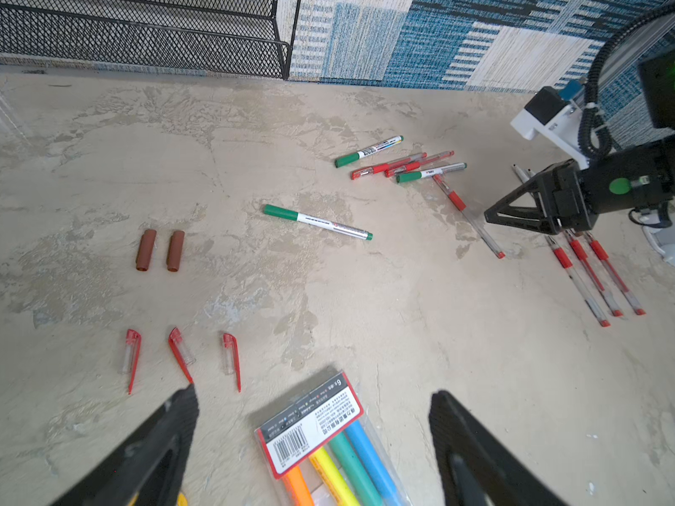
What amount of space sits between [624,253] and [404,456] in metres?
0.509

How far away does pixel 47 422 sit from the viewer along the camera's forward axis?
0.210 meters

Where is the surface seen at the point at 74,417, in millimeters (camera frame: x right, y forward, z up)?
(-216, 217, -127)

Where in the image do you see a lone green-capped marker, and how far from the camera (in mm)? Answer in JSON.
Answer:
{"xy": [318, 222], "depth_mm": 358}

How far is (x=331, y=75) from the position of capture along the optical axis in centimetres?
52.2

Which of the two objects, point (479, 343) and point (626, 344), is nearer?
point (479, 343)

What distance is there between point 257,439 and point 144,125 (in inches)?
14.99

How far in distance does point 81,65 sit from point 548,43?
0.854 meters

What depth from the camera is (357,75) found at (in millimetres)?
542

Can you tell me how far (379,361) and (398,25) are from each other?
1.684ft

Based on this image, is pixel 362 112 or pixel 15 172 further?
pixel 362 112

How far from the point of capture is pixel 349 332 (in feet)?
1.041

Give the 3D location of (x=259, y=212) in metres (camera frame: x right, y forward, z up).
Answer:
(-0.100, 0.347, 0.048)

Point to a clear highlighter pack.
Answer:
(309, 433)

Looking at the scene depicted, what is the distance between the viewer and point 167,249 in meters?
0.294

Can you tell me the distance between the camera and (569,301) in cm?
43.3

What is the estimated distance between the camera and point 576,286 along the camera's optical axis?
0.451 m

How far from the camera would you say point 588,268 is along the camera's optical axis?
18.52 inches

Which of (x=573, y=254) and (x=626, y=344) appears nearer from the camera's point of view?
(x=626, y=344)
